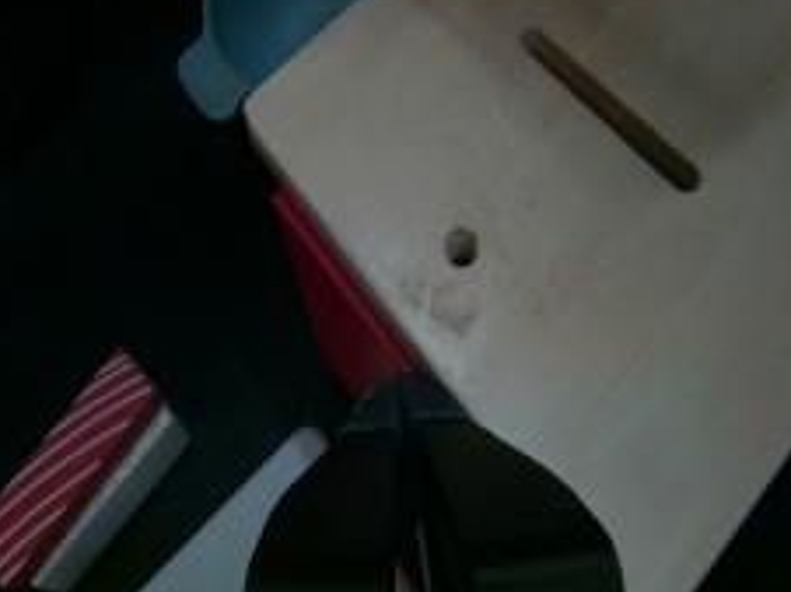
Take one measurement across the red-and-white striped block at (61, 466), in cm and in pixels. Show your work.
Real span ≈ 2.7 cm
Endpoints: (39, 449), (94, 492)
Span in the image = √((94 - 39)² + (492 - 449)²) = 70 px
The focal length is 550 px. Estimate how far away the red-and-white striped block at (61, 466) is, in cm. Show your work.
Distance from the camera = focal length × real span / span in the image = 550 × 2.7 / 70 = 21.2 cm
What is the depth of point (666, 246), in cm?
13.3
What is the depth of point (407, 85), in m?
0.156
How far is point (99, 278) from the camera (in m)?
0.285
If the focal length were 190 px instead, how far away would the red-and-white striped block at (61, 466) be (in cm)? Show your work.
Distance from the camera = focal length × real span / span in the image = 190 × 2.7 / 70 = 7.3 cm
